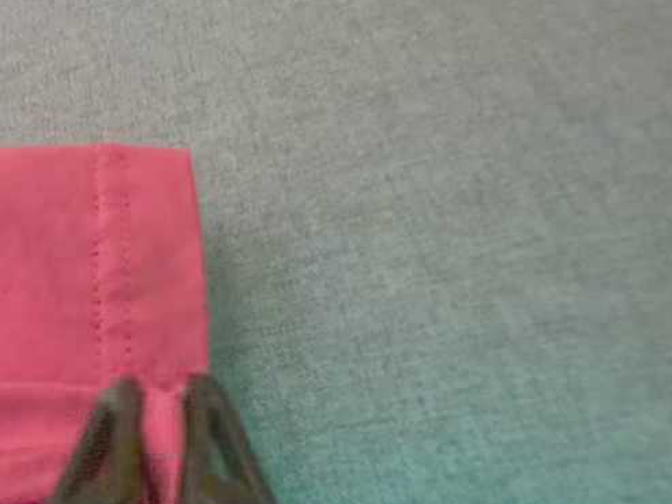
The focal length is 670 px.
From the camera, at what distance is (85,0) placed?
0.19 m

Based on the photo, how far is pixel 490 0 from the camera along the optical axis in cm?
17.1

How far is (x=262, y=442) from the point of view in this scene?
0.11m

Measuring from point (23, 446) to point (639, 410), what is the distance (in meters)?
0.10

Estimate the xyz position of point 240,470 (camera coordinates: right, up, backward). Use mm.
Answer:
(-11, -27, -80)

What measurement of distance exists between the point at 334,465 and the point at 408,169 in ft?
0.20

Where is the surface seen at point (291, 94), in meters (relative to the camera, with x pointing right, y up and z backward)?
(-0.011, 0.035, -0.158)

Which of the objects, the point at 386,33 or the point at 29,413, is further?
the point at 386,33

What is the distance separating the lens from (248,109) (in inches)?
6.14

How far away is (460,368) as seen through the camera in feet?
0.40

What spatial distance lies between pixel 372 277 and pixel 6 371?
69 mm

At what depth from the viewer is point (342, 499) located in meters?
0.11

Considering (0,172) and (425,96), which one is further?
(425,96)

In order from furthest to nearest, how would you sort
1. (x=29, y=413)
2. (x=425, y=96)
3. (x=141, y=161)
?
1. (x=425, y=96)
2. (x=141, y=161)
3. (x=29, y=413)

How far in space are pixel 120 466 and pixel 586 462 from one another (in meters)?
0.07

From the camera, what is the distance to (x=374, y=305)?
127mm

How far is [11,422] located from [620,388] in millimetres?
98

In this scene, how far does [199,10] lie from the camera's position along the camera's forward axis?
0.18 m

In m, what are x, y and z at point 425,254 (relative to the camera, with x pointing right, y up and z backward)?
(0.016, -0.001, -0.133)

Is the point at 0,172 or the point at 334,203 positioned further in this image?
the point at 334,203

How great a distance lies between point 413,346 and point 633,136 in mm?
59

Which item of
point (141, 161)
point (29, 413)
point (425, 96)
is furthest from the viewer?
point (425, 96)

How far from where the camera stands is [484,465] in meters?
0.11
